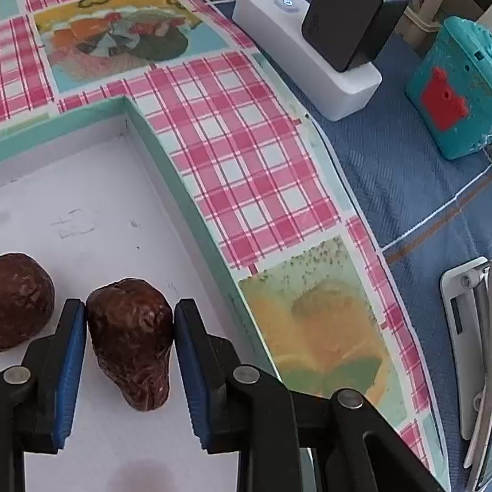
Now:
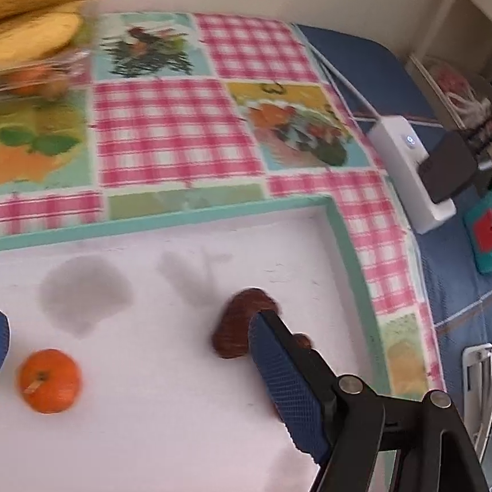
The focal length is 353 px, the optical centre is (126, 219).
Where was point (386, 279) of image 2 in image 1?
[277, 195]
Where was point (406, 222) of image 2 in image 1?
[301, 107]
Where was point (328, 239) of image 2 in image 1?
[147, 157]
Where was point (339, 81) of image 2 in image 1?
out of view
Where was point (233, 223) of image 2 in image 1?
[0, 172]
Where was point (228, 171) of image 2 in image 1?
[7, 111]
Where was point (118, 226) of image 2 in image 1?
out of view
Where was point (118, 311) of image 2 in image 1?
out of view
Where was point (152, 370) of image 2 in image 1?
out of view
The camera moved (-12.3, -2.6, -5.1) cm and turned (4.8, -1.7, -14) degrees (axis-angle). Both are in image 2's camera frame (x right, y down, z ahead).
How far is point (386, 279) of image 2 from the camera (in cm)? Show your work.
Match in image 1: (277, 195)
Lens distortion: too large to triangulate
Estimated depth ~ 21.9 cm
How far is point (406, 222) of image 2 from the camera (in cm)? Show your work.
Match in image 1: (301, 107)
Lens distortion: too large to triangulate
Estimated depth ~ 23.3 cm
